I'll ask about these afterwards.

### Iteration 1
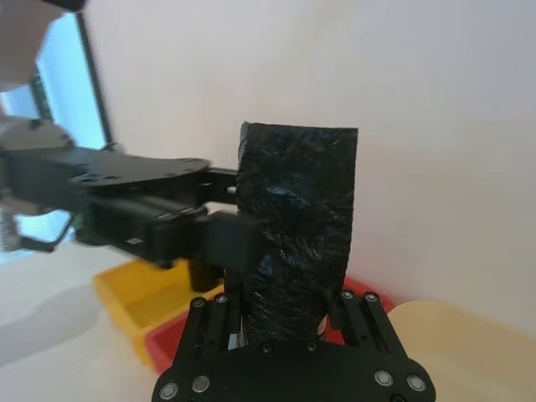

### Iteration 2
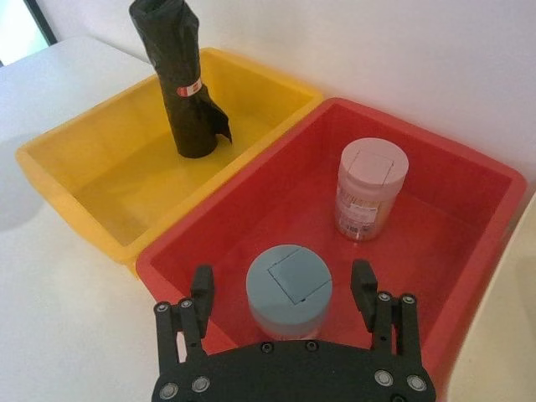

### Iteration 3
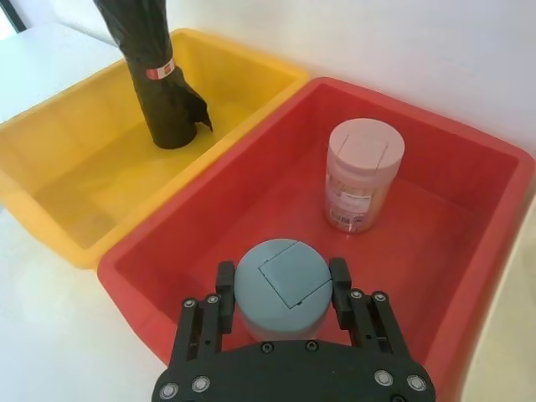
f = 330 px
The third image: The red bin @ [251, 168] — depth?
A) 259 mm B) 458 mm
A)
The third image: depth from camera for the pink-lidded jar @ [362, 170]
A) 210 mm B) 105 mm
A)
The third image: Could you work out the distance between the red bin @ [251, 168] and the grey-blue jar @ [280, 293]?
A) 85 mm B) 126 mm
B)
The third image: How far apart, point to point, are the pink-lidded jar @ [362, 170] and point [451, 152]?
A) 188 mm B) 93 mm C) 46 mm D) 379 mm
B)
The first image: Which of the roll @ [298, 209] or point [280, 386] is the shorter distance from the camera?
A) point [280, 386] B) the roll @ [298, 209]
A)
